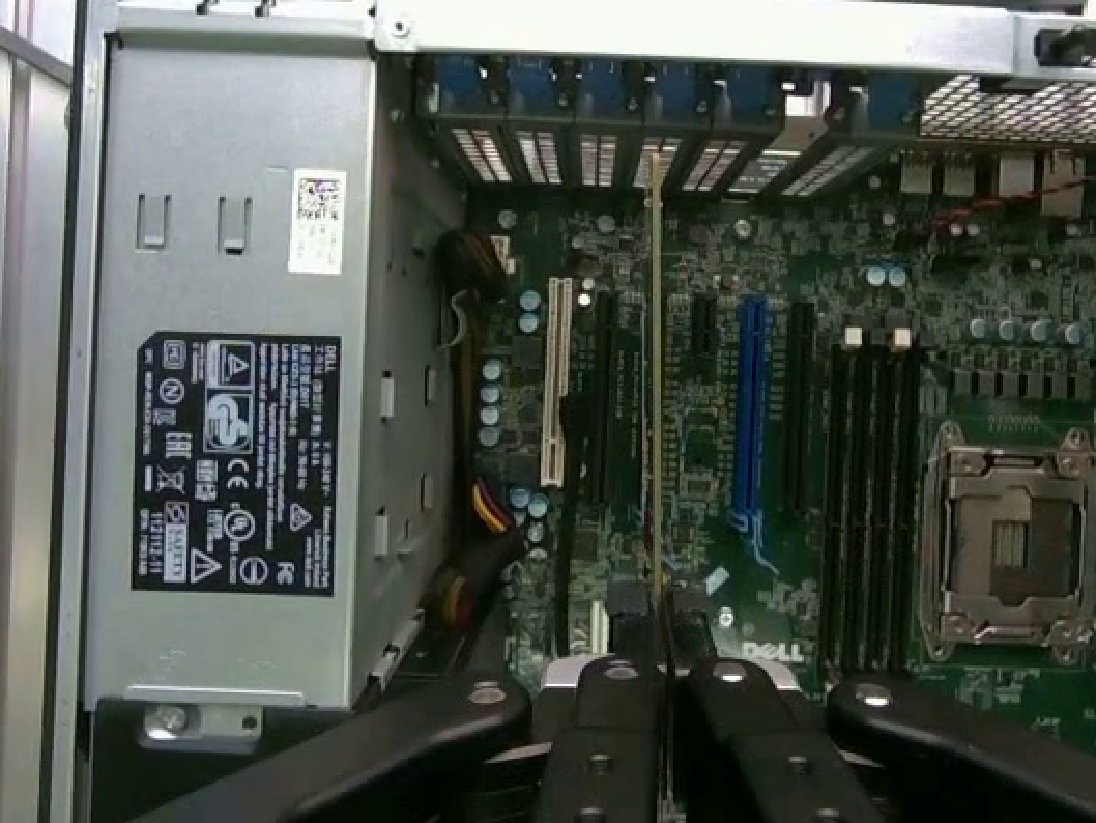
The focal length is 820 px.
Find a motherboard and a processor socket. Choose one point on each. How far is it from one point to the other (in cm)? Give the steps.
Motherboard: at (912, 430), depth ≈ 34.5 cm
Processor socket: at (1010, 519), depth ≈ 34.5 cm
Difference across the image ≈ 5.7 cm
Depth difference = 34.5 − 34.5 = 0.0 cm
Total distance = √(difference across the image² + depth difference²) = √(5.7² + 0.0²) = 5.7 cm
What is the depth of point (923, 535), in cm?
34.6
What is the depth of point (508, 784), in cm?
9.3
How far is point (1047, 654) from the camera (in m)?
0.347
